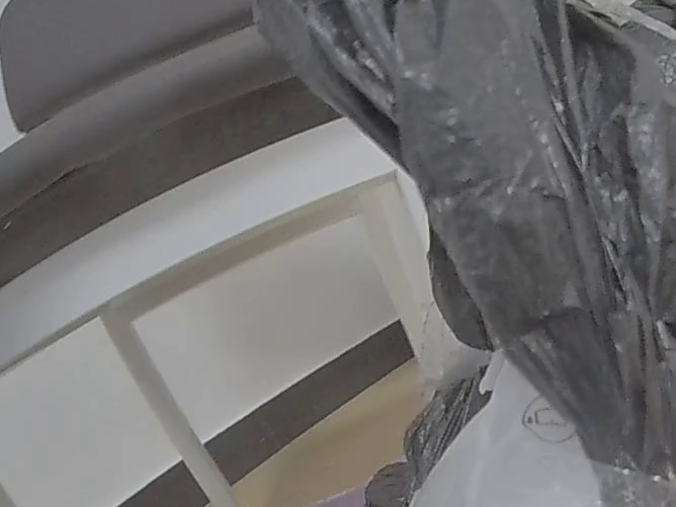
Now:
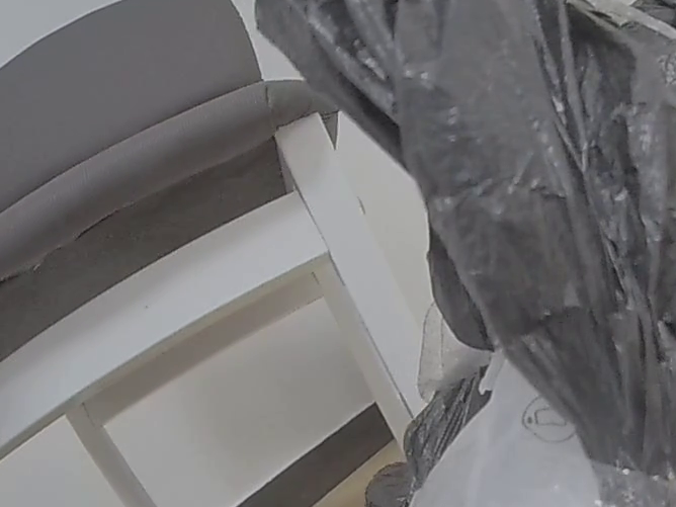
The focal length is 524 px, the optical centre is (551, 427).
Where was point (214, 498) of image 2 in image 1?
[232, 401]
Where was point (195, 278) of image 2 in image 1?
[268, 184]
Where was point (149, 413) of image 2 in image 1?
[178, 315]
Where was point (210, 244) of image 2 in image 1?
[285, 153]
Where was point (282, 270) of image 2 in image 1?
[351, 185]
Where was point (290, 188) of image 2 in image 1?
hidden
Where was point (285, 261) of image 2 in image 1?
[355, 177]
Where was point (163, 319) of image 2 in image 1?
[234, 220]
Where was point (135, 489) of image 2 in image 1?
[162, 385]
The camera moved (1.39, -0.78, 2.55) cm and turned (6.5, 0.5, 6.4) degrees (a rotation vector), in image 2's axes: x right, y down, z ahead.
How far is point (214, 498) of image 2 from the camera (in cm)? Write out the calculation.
In image 1: (232, 401)
Lens distortion: too large to triangulate
Depth by eye ≈ 83.3 cm
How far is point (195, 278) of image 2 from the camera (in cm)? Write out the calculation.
In image 1: (268, 184)
Lens distortion: too large to triangulate
Depth by eye ≈ 22.1 cm
